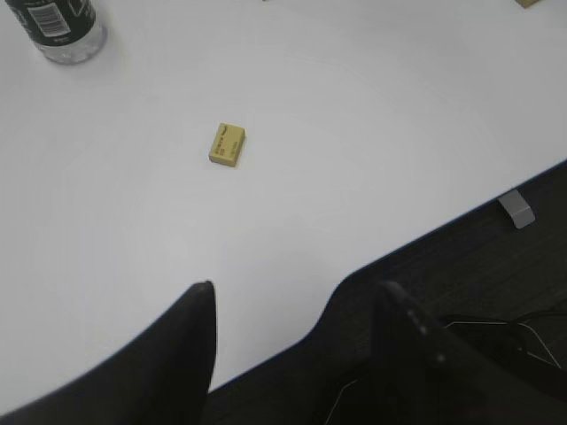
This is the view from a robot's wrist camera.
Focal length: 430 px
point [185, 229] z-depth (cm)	33.4
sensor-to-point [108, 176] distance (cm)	35.0
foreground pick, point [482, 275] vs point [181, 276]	point [181, 276]
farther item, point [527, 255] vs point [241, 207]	point [527, 255]
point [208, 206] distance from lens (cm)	34.2
